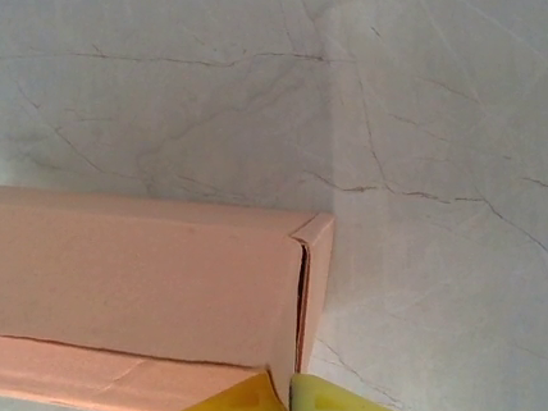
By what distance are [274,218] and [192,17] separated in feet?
0.312

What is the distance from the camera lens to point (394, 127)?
0.193 m

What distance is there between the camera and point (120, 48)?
220 mm

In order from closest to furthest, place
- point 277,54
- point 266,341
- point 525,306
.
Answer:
point 266,341 → point 525,306 → point 277,54

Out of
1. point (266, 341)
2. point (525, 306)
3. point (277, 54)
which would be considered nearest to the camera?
point (266, 341)

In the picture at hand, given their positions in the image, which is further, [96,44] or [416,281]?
[96,44]

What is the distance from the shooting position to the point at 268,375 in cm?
9.0

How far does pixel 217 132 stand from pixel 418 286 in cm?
10.1

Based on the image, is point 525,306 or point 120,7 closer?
point 525,306

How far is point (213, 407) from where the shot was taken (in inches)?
3.02

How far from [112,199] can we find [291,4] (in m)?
0.108

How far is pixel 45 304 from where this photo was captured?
0.109 m

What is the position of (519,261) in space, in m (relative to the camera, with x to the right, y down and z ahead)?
(0.091, 0.021, 0.184)

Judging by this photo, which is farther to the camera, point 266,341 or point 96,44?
point 96,44

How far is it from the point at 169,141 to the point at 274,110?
1.86 inches

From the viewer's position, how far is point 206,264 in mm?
112

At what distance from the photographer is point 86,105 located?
0.734 feet

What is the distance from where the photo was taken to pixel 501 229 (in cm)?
18.5

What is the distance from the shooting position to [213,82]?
0.210 meters

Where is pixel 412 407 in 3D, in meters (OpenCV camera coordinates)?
(0.054, 0.079, 0.193)

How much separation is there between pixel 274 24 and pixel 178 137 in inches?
2.39

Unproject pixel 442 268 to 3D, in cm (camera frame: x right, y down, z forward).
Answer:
(6.4, 2.4, 19.0)

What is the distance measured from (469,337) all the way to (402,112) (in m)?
0.089
